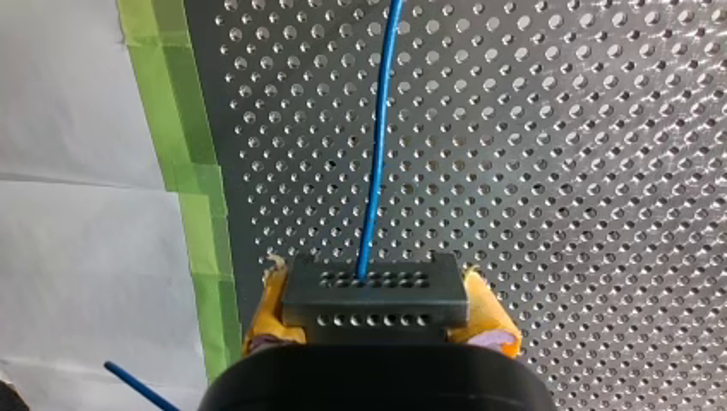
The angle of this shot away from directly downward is 27°.
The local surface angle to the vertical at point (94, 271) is 86°.
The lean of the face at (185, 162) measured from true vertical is 89°.
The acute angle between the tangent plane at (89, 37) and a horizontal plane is 0°.
